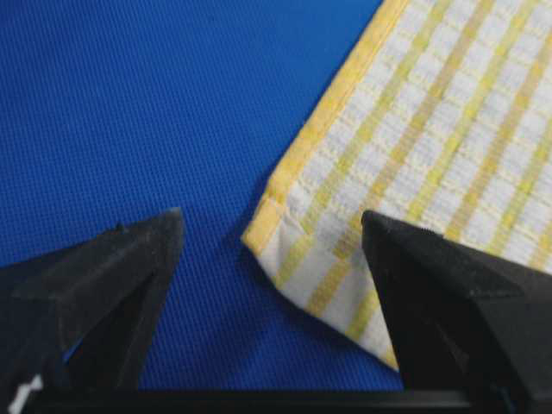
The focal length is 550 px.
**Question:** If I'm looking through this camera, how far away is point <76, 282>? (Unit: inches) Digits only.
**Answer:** 3.9

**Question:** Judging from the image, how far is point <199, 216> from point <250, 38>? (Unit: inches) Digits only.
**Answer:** 2.6

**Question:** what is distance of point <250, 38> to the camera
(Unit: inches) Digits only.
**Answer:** 7.5

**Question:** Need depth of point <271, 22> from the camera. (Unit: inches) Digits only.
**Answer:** 7.5

